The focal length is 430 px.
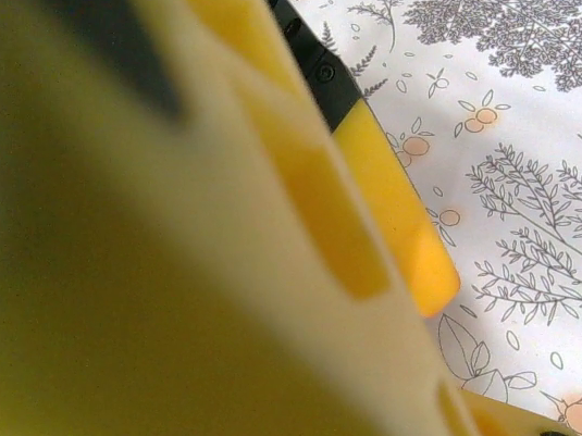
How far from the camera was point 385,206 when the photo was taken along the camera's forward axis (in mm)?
122

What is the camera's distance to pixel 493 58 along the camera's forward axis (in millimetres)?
220

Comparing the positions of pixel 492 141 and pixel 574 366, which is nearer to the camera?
pixel 574 366

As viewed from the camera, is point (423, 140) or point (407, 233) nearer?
point (407, 233)

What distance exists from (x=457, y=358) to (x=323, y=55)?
0.12 meters

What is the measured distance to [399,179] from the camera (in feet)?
0.40

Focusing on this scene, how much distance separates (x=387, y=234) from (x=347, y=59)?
164mm

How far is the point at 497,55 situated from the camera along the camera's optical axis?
0.722 feet

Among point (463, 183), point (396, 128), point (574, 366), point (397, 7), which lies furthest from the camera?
point (397, 7)

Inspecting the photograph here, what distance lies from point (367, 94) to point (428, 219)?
5.30 inches

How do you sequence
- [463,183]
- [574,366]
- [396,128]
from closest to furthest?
[574,366]
[463,183]
[396,128]

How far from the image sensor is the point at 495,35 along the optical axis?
0.744 ft

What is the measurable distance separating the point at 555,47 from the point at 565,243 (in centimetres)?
11.0

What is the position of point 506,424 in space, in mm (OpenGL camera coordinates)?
(34, -33, -65)

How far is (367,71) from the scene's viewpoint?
0.800ft

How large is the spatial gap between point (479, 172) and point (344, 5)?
6.01 inches

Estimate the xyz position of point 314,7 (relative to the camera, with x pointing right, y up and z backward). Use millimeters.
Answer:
(16, 141, -285)

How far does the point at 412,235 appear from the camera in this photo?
119 millimetres

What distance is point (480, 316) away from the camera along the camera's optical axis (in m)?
0.16

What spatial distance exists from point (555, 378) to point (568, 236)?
0.06m

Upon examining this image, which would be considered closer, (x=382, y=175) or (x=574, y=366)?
(x=382, y=175)

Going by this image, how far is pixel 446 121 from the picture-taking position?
21.1 cm

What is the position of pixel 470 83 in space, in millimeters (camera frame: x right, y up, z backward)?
(93, 70, -218)
